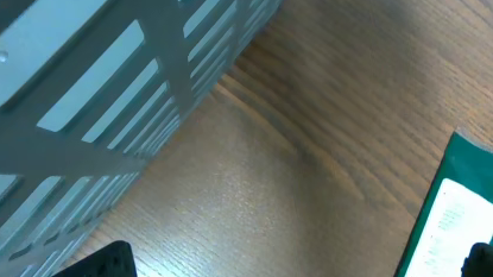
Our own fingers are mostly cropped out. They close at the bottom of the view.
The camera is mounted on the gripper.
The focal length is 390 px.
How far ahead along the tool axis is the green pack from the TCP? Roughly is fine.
17 centimeters.

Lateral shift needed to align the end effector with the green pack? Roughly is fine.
15 centimeters to the right.

